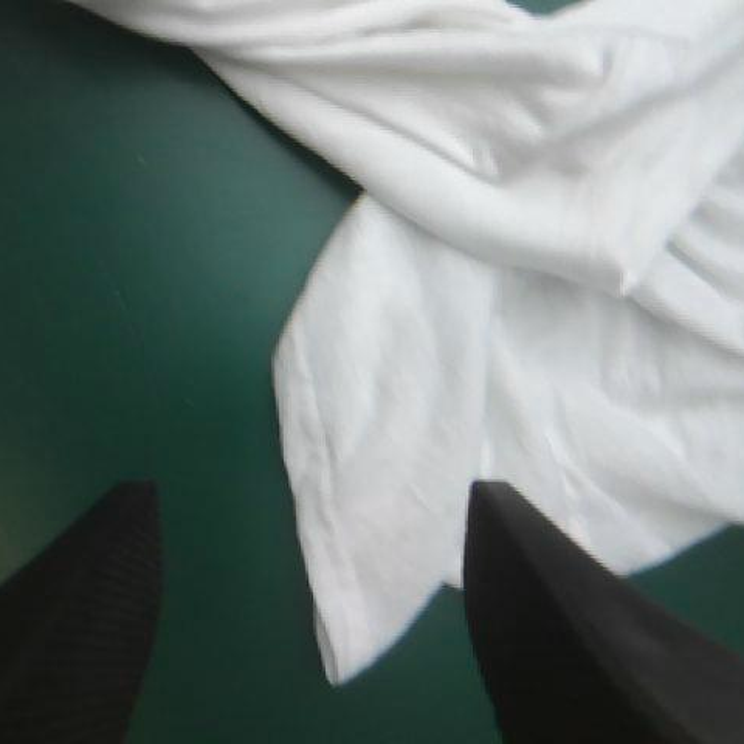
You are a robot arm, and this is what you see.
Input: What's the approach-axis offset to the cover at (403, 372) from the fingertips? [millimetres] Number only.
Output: 177
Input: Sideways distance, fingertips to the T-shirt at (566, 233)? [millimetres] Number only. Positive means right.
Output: 98
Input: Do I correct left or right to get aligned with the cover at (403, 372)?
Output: right
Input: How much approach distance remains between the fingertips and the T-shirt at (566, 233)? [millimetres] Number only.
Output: 188
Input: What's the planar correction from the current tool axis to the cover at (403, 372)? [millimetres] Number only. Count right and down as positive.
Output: (37, 50)
